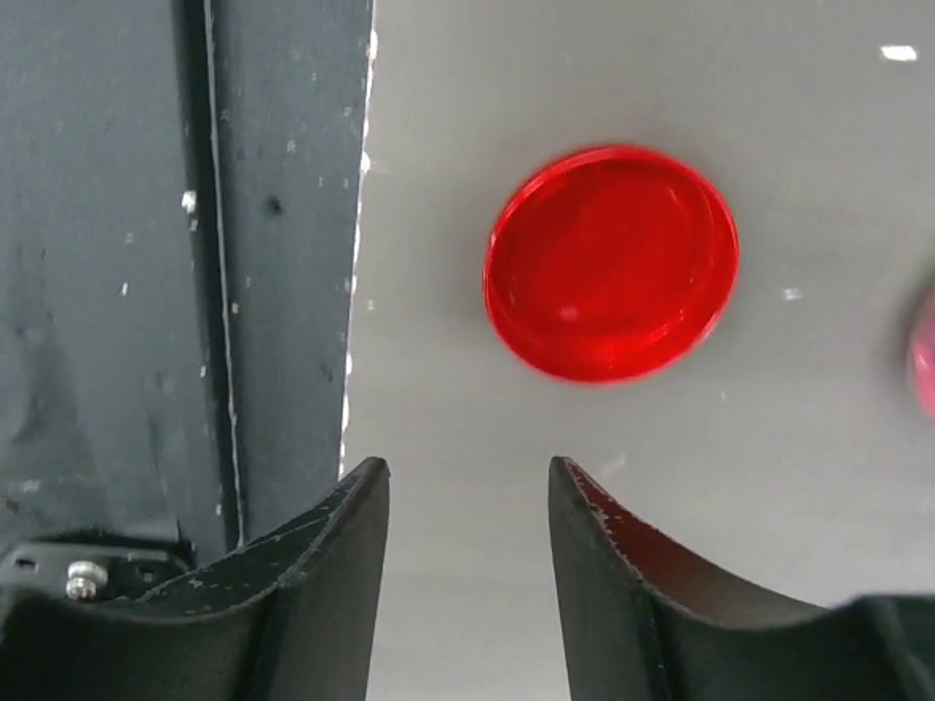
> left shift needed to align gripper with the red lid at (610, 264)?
No
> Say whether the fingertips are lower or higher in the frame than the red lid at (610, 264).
Lower
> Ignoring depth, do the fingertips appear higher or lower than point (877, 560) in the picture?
Higher
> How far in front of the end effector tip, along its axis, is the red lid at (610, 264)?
51 millimetres
